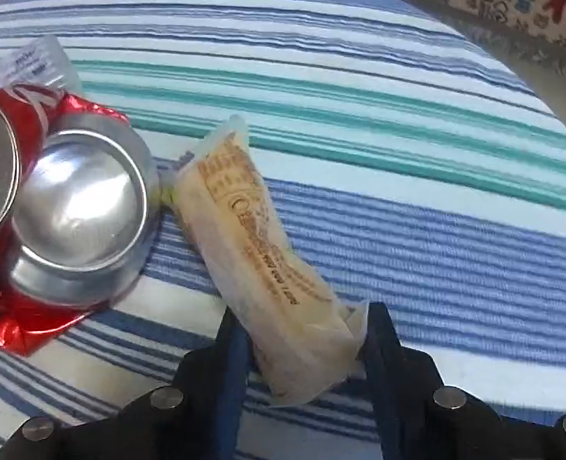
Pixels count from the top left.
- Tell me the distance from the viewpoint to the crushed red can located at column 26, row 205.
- approx. 102 mm
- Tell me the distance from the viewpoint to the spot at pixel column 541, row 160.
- approx. 155 mm
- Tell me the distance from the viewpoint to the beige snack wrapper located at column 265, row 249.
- approx. 118 mm
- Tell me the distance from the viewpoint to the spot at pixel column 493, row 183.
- approx. 149 mm
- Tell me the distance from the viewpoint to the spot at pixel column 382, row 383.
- approx. 88 mm
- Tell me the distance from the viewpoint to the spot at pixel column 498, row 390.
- approx. 105 mm
